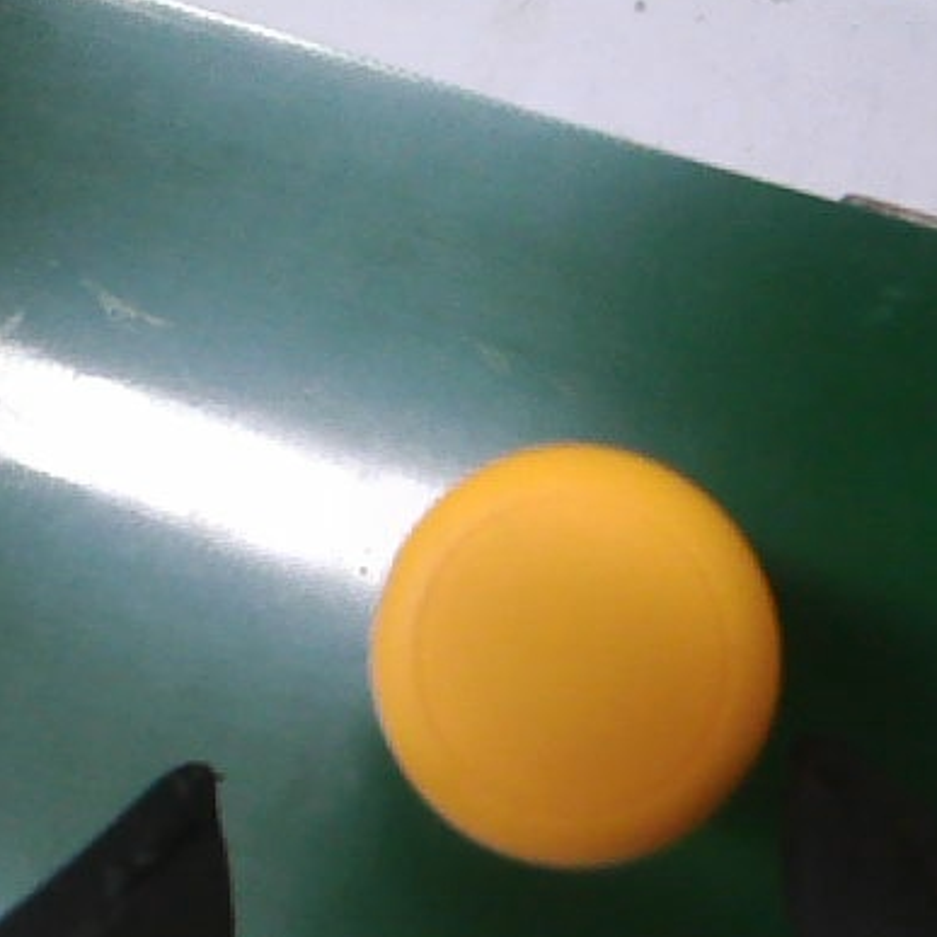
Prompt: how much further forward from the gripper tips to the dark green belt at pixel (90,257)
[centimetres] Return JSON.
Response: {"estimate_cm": 9}

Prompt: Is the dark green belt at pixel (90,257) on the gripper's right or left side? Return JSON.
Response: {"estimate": "left"}

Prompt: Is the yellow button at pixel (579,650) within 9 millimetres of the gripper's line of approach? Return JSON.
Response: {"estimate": false}

